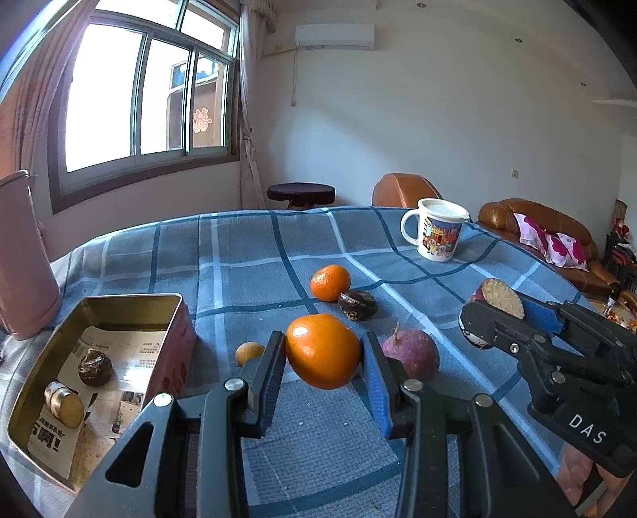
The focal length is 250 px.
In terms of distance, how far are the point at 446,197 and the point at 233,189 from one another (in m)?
2.203

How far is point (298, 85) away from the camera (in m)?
1.967

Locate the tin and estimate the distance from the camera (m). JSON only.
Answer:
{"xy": [120, 307], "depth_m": 0.195}

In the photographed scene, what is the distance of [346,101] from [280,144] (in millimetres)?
830

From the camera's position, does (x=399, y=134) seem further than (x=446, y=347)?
Yes

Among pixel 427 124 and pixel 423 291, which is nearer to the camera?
pixel 423 291

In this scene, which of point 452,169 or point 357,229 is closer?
point 357,229

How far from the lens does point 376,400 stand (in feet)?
0.266

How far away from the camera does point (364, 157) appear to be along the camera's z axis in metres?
2.272

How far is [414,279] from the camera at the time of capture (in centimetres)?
35.1

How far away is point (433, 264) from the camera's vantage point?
403 millimetres

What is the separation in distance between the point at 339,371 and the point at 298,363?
19 mm

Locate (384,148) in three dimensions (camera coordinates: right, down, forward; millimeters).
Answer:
(645, -1283, 2188)

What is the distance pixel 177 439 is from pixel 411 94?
9.046 feet

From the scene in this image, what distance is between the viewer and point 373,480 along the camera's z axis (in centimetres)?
11.2

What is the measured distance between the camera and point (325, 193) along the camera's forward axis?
2.040 m

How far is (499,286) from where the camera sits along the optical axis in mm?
118

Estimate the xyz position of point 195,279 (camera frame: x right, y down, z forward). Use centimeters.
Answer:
(-17.4, 0.7, 30.9)
